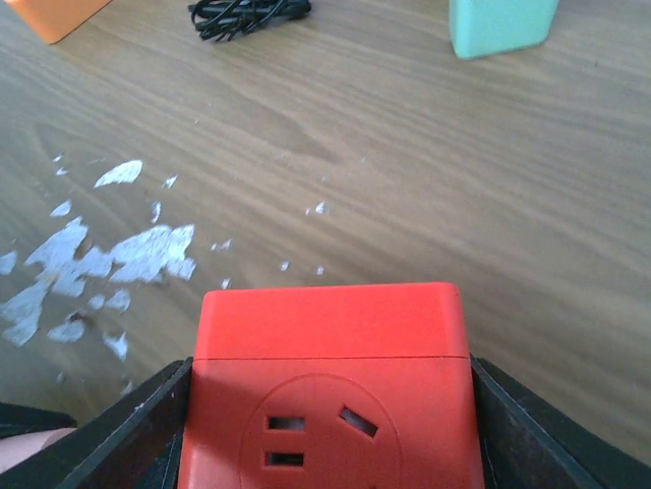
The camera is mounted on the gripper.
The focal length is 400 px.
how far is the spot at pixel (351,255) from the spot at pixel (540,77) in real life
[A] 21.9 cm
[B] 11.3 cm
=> B
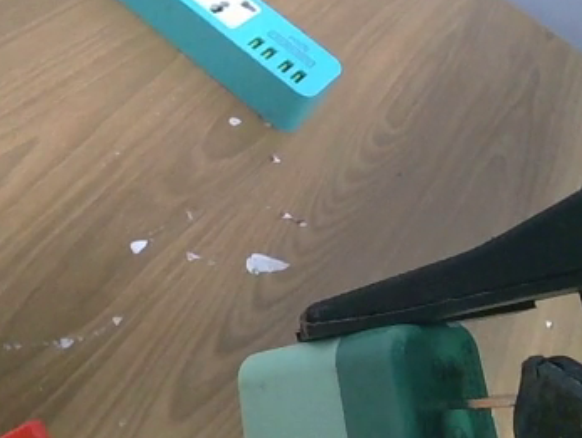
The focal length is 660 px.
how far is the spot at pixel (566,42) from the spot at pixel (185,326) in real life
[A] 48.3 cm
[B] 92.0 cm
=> A
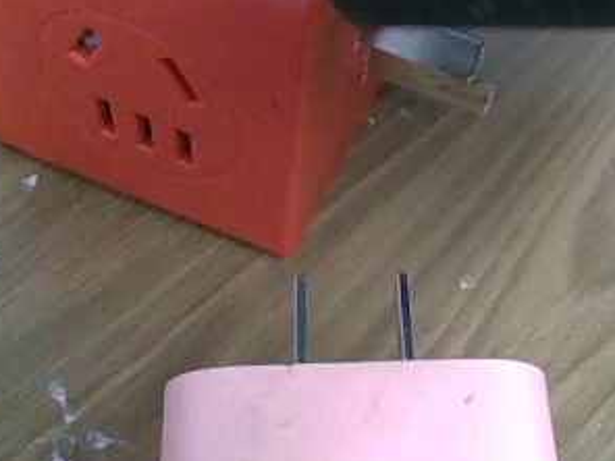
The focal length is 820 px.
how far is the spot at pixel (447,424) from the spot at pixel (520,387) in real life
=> 0.9 cm
